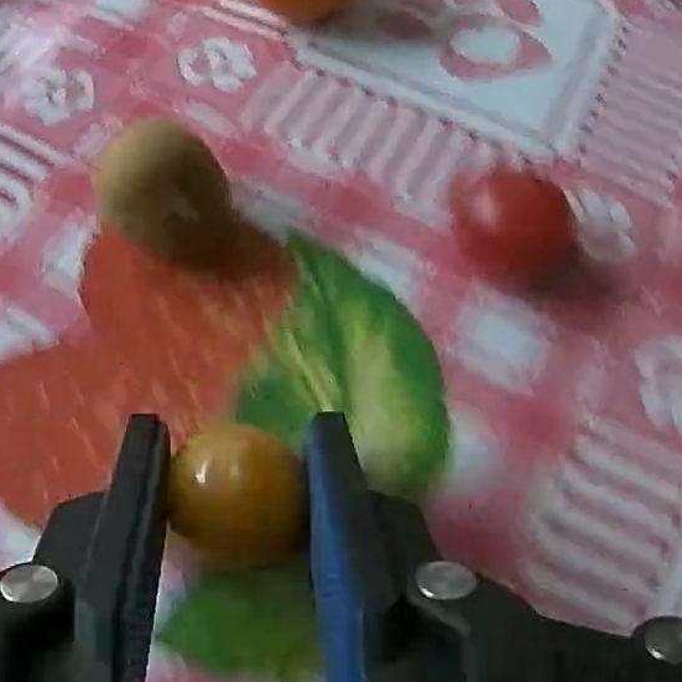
> After releasing the brown fruit near (157,181), which way in the camera image should the wrist move to get to the red tomato near (514,225), right or left?
right
> Suppose the brown fruit near (157,181) and the red tomato near (514,225) swapped spots. In the image, which side of the red tomato near (514,225) would the brown fruit near (157,181) then be on: right or left?
right
